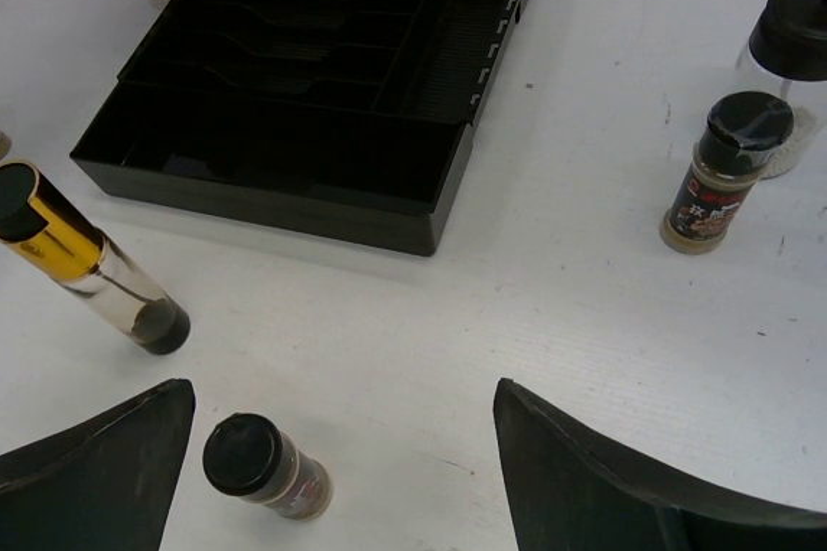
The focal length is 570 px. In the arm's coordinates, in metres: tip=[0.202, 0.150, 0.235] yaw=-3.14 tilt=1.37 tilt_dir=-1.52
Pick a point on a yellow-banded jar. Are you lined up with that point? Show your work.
Yellow-banded jar: at (77, 253)
Where the gripper would land if lowered straight down: (432, 527)
Gap right in the picture ≈ -0.184 m
Gap up in the picture ≈ 0.134 m
Picture right, in the arm's axes = (cos(yaw), sin(yaw)) = (cos(-3.14), sin(-3.14)) = (-1.000, -0.002)
Picture up, in the arm's axes = (-sin(yaw), cos(yaw)) = (0.002, -1.000)
Move = gap right * picture right + gap up * picture up = -0.184 * (-1.000, -0.002) + 0.134 * (0.002, -1.000) = (0.184, -0.134) m
Target = tip + move = (0.202, 0.150) + (0.184, -0.134) = (0.386, 0.016) m
Length of the move = sqrt(0.184^2 + (-0.134)^2) = 0.228 m
Lined up (within 0.02 m)? 0.228 >= 0.02, so no
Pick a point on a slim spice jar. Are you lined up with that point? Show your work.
Slim spice jar: at (264, 469)
Where the gripper would land if lowered straight down: (432, 527)
Gap right in the picture ≈ -0.068 m
Gap up in the picture ≈ 0.012 m
Picture right, in the arm's axes = (cos(yaw), sin(yaw)) = (cos(-3.14), sin(-3.14)) = (-1.000, -0.002)
Picture up, in the arm's axes = (-sin(yaw), cos(yaw)) = (0.002, -1.000)
Move = gap right * picture right + gap up * picture up = -0.068 * (-1.000, -0.002) + 0.012 * (0.002, -1.000) = (0.068, -0.012) m
Target = tip + move = (0.202, 0.150) + (0.068, -0.012) = (0.270, 0.138) m
Length of the move = sqrt(0.068^2 + (-0.012)^2) = 0.069 m
Lined up (within 0.02 m)? 0.069 >= 0.02, so no
